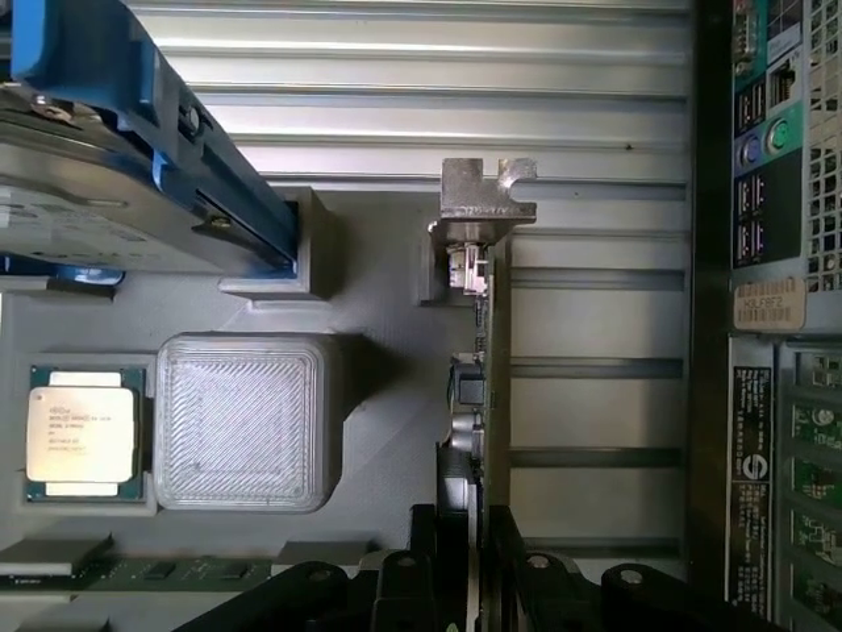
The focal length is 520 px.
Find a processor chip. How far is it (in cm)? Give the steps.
Pixel: (80, 427)
Edge pixels: (28, 434), (134, 434)
Apparent size = 134 - 28 = 106 px
True size: about 4.2 cm
Distance = focal length * true size / apparent size = 520 * 4.2 / 106 = 20.6 cm
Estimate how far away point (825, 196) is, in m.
0.16
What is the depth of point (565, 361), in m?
0.22
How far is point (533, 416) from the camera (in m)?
0.22
